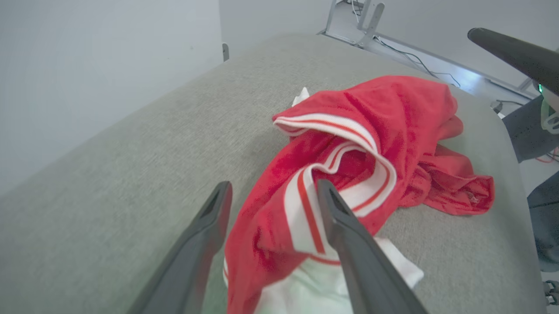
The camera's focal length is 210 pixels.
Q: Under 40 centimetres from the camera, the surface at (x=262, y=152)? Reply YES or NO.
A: YES
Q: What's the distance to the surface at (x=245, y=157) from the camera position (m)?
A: around 0.24 metres
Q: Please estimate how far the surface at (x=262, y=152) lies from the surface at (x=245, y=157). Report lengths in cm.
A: around 2 centimetres
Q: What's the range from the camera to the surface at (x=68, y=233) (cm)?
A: around 17 centimetres
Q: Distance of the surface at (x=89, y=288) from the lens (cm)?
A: around 15 centimetres
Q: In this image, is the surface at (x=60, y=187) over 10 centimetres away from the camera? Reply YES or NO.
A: YES
